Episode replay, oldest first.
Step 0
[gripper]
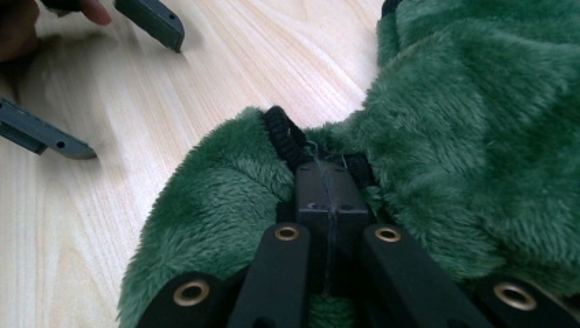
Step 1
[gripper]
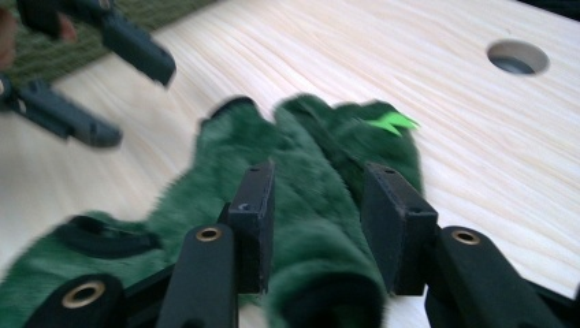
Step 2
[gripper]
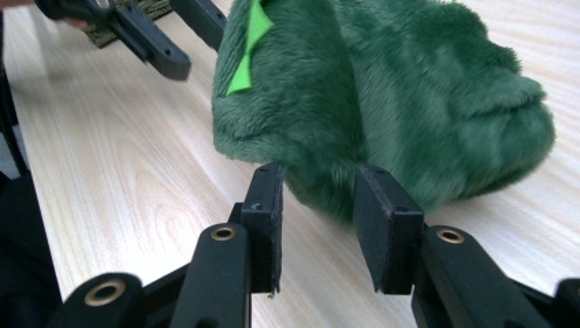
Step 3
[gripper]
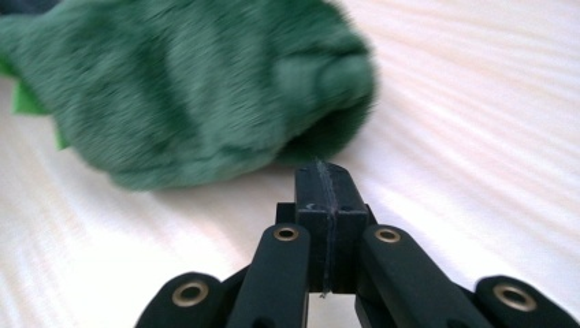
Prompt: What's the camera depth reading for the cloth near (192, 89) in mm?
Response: 119 mm.

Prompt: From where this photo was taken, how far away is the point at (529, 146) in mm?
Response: Depth: 149 mm.

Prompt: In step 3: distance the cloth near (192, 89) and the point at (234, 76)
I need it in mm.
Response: It comes to 19 mm.

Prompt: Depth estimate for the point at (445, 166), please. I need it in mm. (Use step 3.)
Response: Estimated at 149 mm.

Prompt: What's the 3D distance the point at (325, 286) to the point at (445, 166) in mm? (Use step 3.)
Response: Close to 104 mm.

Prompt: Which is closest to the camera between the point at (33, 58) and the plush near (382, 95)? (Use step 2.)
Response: I'd say the plush near (382, 95).

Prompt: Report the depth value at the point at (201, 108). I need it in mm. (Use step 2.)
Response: The camera is 238 mm from the point at (201, 108).

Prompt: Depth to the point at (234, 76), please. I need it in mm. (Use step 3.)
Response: The depth is 114 mm.

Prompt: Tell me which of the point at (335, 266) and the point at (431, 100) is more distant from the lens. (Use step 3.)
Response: That's the point at (431, 100).

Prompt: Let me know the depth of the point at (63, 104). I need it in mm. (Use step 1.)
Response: I'd say 134 mm.

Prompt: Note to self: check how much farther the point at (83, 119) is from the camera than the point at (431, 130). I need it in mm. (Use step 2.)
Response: 125 mm farther.

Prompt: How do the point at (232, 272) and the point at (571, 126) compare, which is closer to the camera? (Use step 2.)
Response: The point at (232, 272) is nearer the lens.

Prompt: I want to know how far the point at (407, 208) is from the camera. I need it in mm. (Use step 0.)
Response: It's about 82 mm away.

